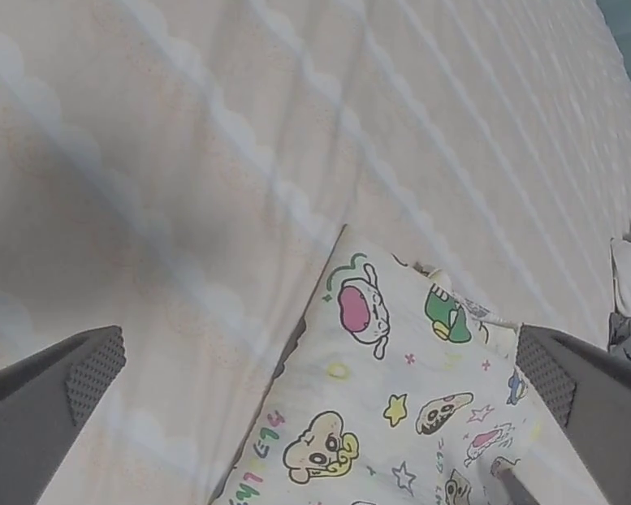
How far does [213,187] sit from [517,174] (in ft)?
1.28

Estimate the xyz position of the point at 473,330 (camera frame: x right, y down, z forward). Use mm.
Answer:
(117, 63, 315)

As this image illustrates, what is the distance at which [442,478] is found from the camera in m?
0.32

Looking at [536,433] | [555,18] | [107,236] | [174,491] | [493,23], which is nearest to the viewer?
[107,236]

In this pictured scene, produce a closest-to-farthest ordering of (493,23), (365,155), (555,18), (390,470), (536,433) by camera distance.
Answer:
(390,470) < (365,155) < (536,433) < (493,23) < (555,18)

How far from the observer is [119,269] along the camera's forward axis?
0.20 metres

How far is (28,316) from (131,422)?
0.07m

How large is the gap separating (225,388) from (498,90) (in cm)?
43.3

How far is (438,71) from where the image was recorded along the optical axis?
372 millimetres

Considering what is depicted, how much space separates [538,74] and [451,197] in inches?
13.30

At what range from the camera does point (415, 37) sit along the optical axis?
1.151ft

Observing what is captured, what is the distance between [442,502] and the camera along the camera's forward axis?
30.6cm

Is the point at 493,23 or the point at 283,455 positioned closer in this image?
the point at 283,455

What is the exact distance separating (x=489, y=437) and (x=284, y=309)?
244mm

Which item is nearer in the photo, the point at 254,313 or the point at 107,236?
the point at 107,236

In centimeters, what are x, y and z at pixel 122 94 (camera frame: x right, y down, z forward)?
(-10.0, -7.6, 19.3)

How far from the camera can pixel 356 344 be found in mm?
254

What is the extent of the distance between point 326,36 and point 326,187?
11.4cm

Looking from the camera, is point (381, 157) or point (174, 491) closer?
point (174, 491)

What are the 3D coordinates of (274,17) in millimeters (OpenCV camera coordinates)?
(-29, -155, 250)

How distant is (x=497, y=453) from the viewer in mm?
394

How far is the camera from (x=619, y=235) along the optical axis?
0.80 meters

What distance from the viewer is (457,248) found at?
1.258 feet
